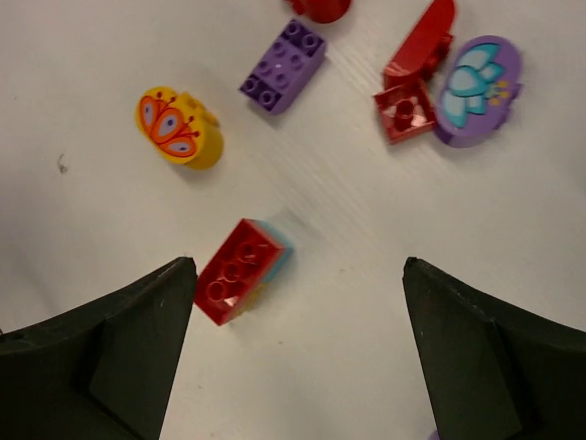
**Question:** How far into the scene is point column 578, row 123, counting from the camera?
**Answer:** 24.1 cm

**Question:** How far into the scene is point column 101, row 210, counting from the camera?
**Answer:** 32.3 cm

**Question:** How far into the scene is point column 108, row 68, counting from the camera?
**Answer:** 32.5 cm

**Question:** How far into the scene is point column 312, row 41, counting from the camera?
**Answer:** 26.5 cm

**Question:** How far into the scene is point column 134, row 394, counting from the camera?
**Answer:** 10.0 cm

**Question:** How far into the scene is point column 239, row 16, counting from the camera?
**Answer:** 29.8 cm

